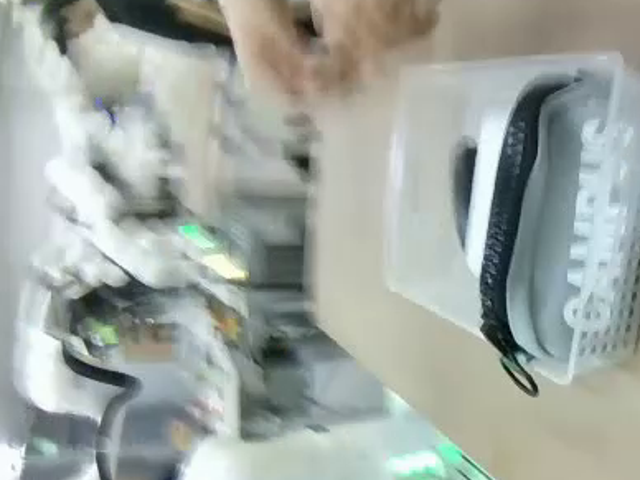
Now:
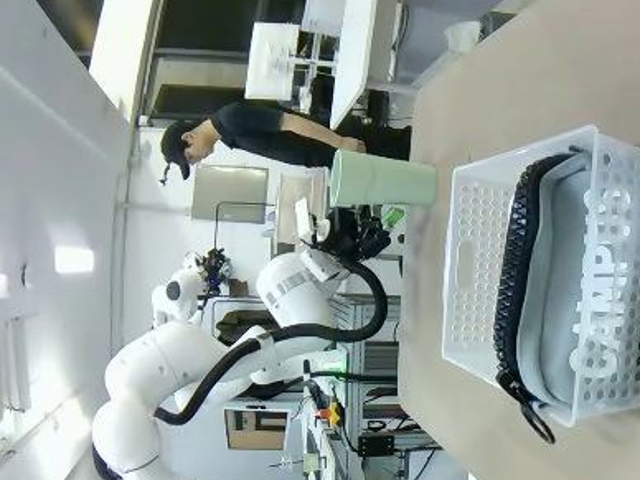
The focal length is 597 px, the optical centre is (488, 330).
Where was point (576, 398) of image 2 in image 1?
[573, 356]
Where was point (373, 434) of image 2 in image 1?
[275, 345]
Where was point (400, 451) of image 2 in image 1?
[304, 362]
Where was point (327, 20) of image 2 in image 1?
out of view
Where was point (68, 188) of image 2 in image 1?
out of view
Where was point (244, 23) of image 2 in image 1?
out of view
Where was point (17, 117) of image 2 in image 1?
out of view
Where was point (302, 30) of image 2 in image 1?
out of view
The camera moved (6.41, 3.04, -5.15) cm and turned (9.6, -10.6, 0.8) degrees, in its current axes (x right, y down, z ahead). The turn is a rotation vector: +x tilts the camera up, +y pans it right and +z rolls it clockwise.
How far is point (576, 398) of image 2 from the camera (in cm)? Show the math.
Same point in image 1: (573, 356)
Lens distortion: small
Without the rotation = (573, 356) rotated by (-9.6, 10.6, -0.8) degrees = (695, 460)
Shift in x = 695 - 576 = 119 px
Pixels from centre = 695 - 488 = 207 px
Depth = (focal length * move right - pixels from centre * move ahead) / shift = (597 * 6.41 - 207 * (-5.15)) / 119 = (3826.77 - (-1066.05)) / 119 = 4892.82 / 119 = 41.1 cm
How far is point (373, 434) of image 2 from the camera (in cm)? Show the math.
Same point in image 1: (275, 345)
Lens distortion: too large to triangulate
Estimated depth ≈ 232.2 cm
